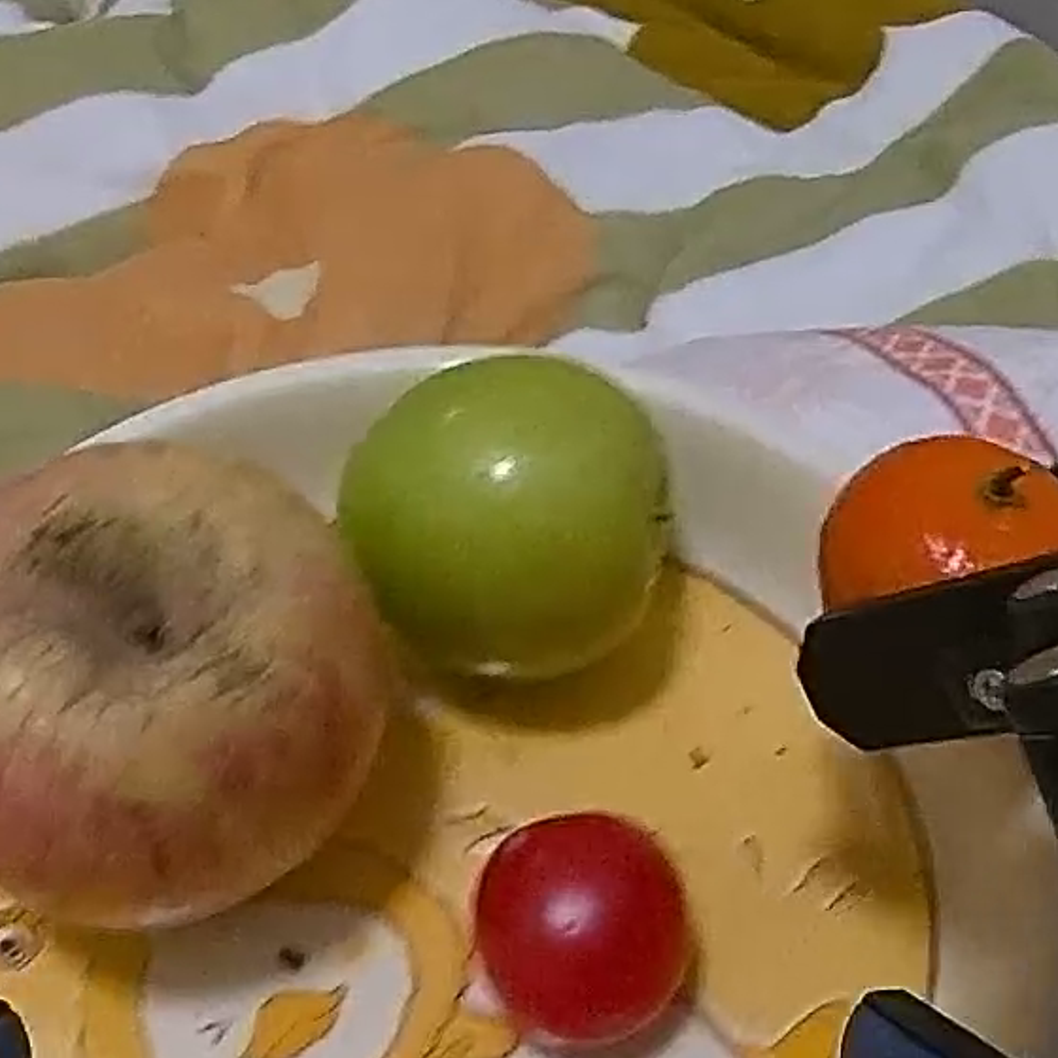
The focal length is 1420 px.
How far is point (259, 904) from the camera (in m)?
0.22
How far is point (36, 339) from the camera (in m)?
0.60
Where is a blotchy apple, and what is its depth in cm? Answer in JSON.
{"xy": [142, 681], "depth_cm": 18.0}
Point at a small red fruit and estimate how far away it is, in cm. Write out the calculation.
Location: (577, 930)
Opposite edges: (556, 816), (607, 1055)
Size in pixels = √((607 - 556)² + (1055 - 816)²) = 244 px
Real size ≈ 3.5 cm
Distance from the camera = focal length × real size / size in pixels = 1420 × 3.5 / 244 = 20.4 cm
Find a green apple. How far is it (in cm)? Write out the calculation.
Location: (507, 516)
Opposite edges: (505, 356), (505, 679)
Size in pixels = 679 - 356 = 323 px
Real size ≈ 5.2 cm
Distance from the camera = focal length × real size / size in pixels = 1420 × 5.2 / 323 = 22.9 cm
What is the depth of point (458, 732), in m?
0.24
